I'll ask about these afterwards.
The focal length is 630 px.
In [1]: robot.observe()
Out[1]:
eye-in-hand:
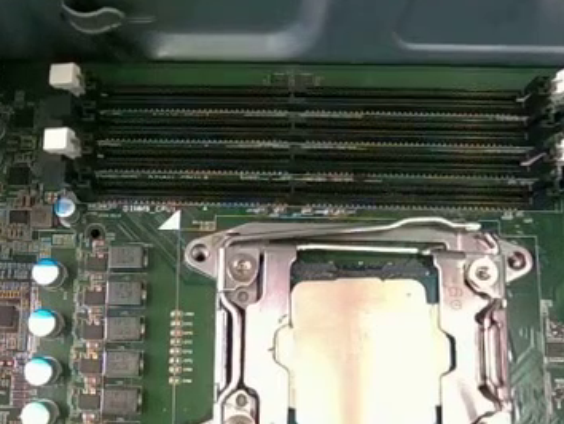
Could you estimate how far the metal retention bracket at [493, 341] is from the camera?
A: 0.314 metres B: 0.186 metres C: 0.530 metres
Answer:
B: 0.186 metres
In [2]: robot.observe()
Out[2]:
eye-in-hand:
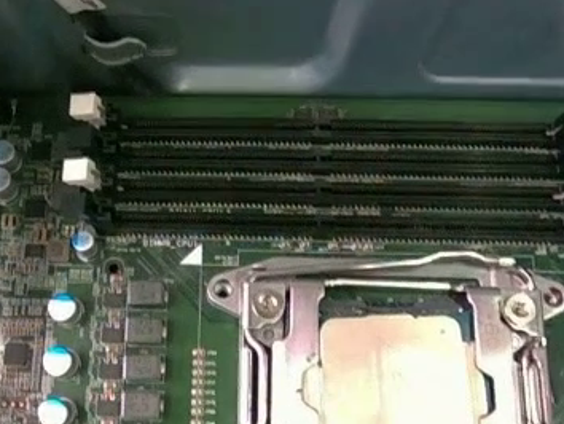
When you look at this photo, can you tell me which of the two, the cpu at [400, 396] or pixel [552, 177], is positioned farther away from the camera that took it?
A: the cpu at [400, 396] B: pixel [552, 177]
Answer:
B: pixel [552, 177]
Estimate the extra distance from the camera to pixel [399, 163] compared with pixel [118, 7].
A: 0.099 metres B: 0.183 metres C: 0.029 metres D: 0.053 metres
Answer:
C: 0.029 metres
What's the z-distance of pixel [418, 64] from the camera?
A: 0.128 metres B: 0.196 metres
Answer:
B: 0.196 metres
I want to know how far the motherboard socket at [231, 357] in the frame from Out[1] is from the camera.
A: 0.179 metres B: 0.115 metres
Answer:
A: 0.179 metres
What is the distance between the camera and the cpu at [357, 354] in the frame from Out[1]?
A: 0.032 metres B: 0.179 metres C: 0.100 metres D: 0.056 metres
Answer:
B: 0.179 metres
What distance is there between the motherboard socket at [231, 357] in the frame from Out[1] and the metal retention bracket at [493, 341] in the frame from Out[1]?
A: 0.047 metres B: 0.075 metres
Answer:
B: 0.075 metres
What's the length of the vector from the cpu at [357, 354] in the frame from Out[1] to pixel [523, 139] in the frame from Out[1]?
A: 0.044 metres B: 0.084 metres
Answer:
B: 0.084 metres
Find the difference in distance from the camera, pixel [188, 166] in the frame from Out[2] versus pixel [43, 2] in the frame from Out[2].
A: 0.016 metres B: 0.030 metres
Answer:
B: 0.030 metres
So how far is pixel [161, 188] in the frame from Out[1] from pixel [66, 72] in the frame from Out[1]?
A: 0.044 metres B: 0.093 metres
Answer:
A: 0.044 metres
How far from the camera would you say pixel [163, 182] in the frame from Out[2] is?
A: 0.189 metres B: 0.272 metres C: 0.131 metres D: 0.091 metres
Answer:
A: 0.189 metres
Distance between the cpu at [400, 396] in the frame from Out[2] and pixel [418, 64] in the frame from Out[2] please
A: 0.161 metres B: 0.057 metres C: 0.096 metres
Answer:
C: 0.096 metres
